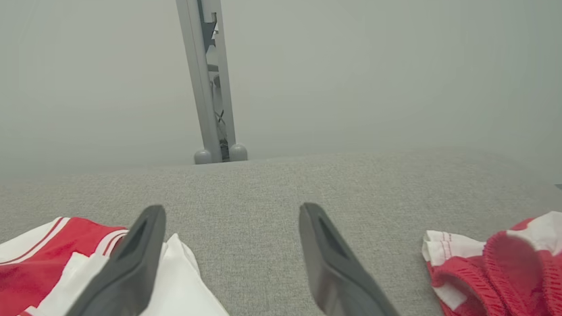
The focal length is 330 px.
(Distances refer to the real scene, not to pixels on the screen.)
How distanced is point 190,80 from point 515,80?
61.7 cm

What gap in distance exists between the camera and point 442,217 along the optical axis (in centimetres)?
31.5

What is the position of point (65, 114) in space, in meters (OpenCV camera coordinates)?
(-0.436, -0.091, 0.624)

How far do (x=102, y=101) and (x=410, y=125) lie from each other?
623mm

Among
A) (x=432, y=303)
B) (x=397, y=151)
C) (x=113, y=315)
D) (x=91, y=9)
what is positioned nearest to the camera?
(x=113, y=315)

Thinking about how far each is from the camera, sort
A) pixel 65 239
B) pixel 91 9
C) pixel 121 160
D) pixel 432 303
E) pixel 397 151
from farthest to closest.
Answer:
pixel 121 160 → pixel 91 9 → pixel 397 151 → pixel 65 239 → pixel 432 303

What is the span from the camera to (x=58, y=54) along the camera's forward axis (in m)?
0.573

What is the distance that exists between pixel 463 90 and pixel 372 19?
235 millimetres

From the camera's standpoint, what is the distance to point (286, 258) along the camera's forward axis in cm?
26.5

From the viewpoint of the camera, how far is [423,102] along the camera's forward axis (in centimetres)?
71.0

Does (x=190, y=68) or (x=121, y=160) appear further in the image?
(x=121, y=160)

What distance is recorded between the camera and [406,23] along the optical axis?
25.06 inches

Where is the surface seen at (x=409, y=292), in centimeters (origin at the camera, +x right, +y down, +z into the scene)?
(8.8, 9.4, 24.0)

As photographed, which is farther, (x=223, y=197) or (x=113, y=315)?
(x=223, y=197)

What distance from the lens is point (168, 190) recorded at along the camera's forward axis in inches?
14.02

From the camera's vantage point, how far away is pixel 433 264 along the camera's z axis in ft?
0.816

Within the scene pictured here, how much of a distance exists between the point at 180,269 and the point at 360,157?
0.270m

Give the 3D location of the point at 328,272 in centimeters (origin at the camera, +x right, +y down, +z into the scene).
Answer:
(1.2, 2.8, 8.3)

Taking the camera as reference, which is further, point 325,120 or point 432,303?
point 325,120

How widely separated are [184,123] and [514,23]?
0.621m

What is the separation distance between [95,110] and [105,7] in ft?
0.636

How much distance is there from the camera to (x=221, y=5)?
587mm

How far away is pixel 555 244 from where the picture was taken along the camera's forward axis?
0.231 metres
